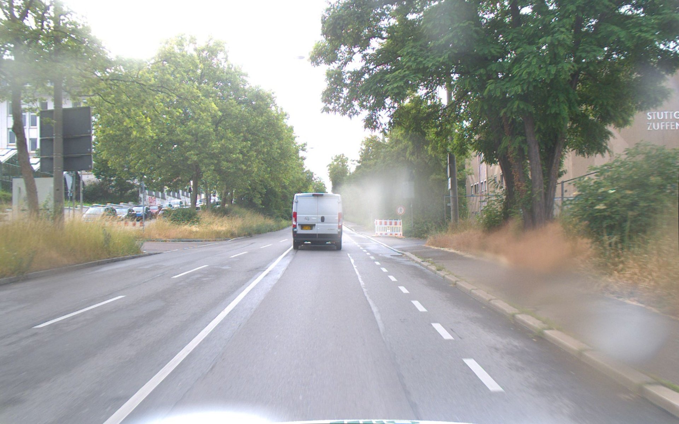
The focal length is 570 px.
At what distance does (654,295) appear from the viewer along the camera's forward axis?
8.28 metres

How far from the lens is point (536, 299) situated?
361 inches

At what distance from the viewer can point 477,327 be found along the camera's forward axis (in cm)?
772

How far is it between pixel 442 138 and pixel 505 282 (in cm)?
1302

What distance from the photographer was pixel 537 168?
16.0m

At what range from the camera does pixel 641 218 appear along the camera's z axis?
966 centimetres

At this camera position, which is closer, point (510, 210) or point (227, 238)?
point (510, 210)

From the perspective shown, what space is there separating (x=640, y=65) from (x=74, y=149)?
59.5 feet

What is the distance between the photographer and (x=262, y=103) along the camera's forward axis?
141 ft

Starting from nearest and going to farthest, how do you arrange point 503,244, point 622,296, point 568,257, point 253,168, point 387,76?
1. point 622,296
2. point 568,257
3. point 503,244
4. point 387,76
5. point 253,168

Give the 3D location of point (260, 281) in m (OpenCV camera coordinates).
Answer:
(-1.84, 1.52, 12.47)

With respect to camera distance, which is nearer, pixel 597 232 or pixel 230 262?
pixel 597 232

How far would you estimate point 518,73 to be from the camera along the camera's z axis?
1477 cm

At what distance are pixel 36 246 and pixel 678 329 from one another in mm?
14707

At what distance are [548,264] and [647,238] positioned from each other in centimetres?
328

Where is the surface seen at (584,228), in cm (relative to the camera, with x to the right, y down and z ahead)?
(452, 35, 1078)

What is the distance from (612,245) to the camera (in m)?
9.81

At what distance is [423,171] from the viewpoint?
37.4m

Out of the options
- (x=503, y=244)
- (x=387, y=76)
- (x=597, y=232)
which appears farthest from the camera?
(x=387, y=76)

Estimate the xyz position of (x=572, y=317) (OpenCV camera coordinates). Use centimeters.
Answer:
(306, 139, 769)

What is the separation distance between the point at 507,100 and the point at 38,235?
527 inches

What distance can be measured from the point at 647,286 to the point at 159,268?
12.2 metres

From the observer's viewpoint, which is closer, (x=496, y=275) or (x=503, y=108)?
(x=496, y=275)
